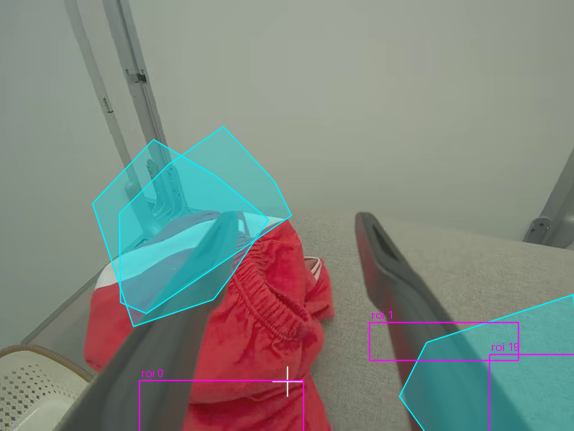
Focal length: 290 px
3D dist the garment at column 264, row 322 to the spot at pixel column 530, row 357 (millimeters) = 247
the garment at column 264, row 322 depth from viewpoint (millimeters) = 182
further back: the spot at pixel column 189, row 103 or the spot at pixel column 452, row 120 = spot at pixel column 189, row 103
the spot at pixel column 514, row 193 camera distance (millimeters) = 591
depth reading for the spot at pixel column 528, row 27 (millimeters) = 448
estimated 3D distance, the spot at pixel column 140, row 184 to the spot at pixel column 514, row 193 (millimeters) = 919
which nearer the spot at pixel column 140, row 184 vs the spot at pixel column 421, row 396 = spot at pixel column 421, row 396
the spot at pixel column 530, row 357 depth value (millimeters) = 254
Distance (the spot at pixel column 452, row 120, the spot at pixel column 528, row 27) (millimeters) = 178
